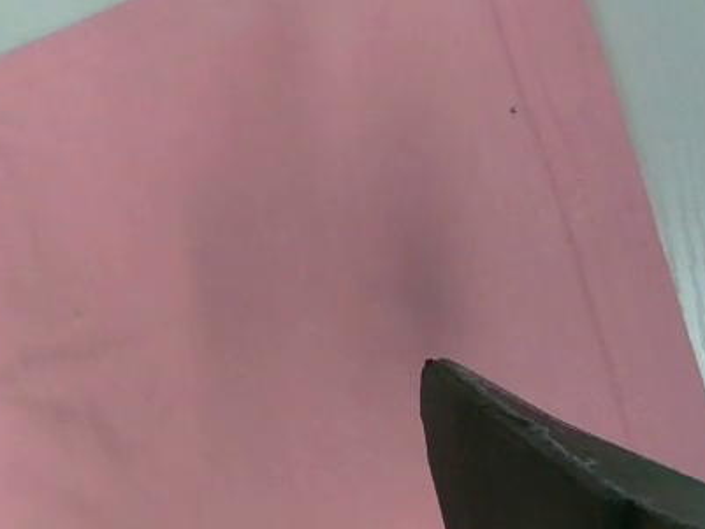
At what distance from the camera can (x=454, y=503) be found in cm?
13.5

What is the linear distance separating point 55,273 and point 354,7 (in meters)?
0.133

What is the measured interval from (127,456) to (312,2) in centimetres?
16.1

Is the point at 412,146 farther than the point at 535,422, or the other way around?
the point at 412,146

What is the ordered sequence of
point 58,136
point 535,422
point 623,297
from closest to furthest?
point 535,422, point 623,297, point 58,136

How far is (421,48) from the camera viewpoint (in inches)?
9.39

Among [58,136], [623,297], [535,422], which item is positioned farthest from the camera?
[58,136]

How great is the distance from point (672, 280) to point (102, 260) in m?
0.174

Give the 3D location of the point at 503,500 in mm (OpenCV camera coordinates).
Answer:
(21, 34, 115)

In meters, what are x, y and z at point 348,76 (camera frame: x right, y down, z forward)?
(-0.002, -0.059, 0.241)

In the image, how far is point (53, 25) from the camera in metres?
0.254

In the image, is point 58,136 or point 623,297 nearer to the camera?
point 623,297

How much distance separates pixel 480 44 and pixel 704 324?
0.100m

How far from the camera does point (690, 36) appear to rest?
230 mm

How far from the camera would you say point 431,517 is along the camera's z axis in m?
0.236

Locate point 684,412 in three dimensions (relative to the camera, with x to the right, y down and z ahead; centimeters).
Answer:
(9.0, 4.1, 22.8)

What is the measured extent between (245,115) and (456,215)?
0.074 metres

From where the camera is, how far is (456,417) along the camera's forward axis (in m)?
0.135

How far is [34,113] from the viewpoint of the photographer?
0.254 meters

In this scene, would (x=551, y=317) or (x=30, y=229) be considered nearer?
(x=551, y=317)

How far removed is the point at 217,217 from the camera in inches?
9.68

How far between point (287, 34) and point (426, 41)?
43 mm

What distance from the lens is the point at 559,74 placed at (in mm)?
233
